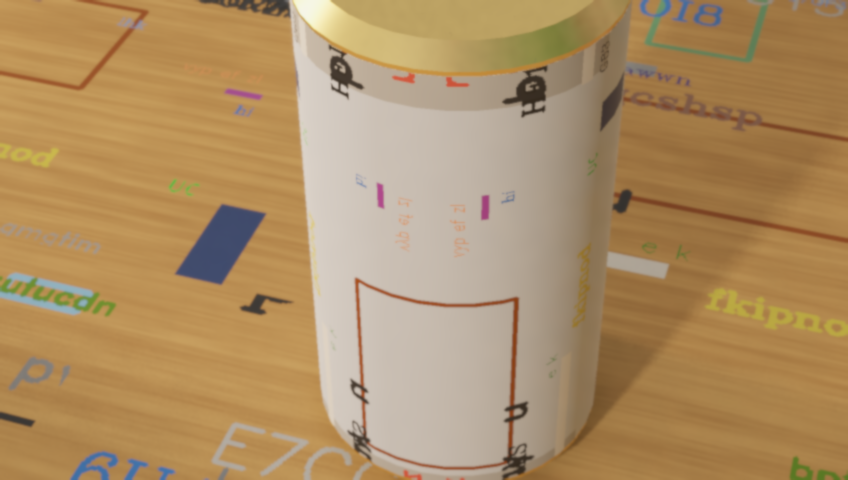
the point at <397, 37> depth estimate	26.5 cm.
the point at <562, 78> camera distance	27.0 cm.
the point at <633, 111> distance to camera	45.1 cm.
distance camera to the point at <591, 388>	34.8 cm.
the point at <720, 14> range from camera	49.1 cm.
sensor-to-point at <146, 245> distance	40.8 cm.
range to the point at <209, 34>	48.5 cm.
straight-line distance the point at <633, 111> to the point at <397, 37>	19.8 cm.
